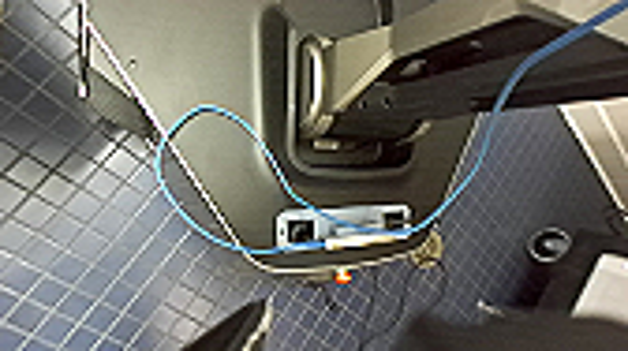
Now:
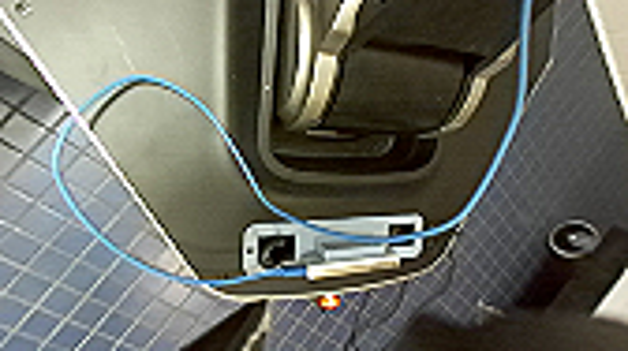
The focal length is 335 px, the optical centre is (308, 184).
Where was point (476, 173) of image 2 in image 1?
[446, 170]
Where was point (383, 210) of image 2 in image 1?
[378, 200]
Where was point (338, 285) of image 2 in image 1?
[351, 259]
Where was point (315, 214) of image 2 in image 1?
[328, 203]
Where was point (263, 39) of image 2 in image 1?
[287, 77]
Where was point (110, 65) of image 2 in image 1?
[185, 98]
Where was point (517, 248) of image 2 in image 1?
[501, 257]
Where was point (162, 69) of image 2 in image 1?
[219, 100]
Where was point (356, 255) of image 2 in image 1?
[362, 231]
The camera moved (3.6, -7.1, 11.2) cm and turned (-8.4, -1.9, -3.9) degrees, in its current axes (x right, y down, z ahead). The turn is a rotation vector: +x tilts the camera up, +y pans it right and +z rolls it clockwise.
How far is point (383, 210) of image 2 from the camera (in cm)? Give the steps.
Same point in image 1: (378, 200)
Lens distortion: small
With the camera's turn undone = (378, 200) rotated by (8.4, 1.9, 3.9) degrees = (390, 156)
Disparity in y = 156 - 210 = -54 px
Pixels from centre = 156 - 184 = -28 px
Depth = (focal length * move down - pixels from centre * move ahead) / disparity = (335 * (-7.1) - (-28) * 11.2) / (-54) = (-2378.5 - (-313.6)) / (-54) = -2064.9 / (-54) = 38.2 cm
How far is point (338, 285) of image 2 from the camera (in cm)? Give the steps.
Same point in image 1: (351, 259)
Lens distortion: small
With the camera's turn undone = (351, 259) rotated by (8.4, 1.9, 3.9) degrees = (358, 212)
Disparity in y = 212 - 285 = -73 px
Pixels from centre = 212 - 184 = 28 px
Depth = (focal length * move down - pixels from centre * move ahead) / disparity = (335 * (-7.1) - 28 * 11.2) / (-73) = (-2378.5 - 313.6) / (-73) = -2692.1 / (-73) = 36.9 cm
